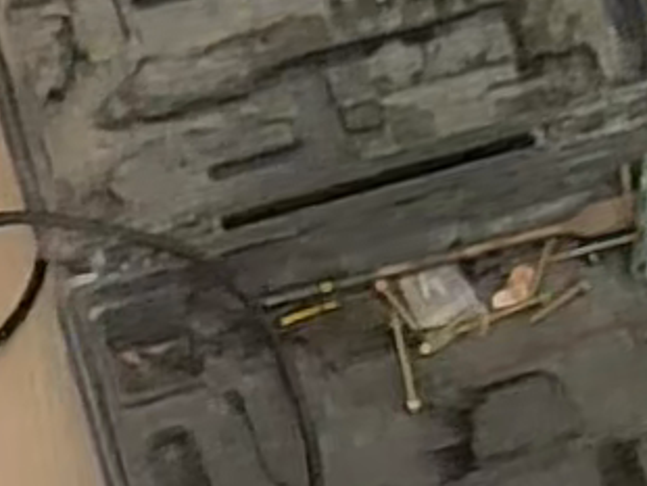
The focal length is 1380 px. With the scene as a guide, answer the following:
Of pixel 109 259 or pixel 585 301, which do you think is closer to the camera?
pixel 109 259

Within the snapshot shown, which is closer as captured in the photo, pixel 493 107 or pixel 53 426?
pixel 53 426

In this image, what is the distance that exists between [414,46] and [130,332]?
224 mm

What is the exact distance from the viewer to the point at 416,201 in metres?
0.702

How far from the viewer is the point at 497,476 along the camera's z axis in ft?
2.257

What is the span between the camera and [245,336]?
68.4 cm

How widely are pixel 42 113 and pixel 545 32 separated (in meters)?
0.272

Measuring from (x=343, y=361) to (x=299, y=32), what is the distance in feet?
0.587

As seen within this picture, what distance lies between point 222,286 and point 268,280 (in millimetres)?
24

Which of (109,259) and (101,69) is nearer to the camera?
(109,259)

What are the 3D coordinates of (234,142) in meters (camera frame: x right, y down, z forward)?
(-0.047, -0.053, 0.727)

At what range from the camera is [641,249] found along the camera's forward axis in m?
0.730

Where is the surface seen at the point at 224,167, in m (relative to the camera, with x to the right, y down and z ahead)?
(-0.052, -0.039, 0.720)

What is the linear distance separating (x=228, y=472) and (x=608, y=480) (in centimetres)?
18.6

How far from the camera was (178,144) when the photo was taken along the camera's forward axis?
715 millimetres

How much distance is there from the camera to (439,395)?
71.1 cm

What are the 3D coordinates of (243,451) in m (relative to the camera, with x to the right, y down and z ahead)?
(-0.038, 0.097, 0.643)

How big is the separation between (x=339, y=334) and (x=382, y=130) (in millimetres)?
118

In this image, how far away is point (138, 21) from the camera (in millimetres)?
752

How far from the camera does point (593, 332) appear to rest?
2.365 feet

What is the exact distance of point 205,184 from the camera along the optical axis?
2.337 ft
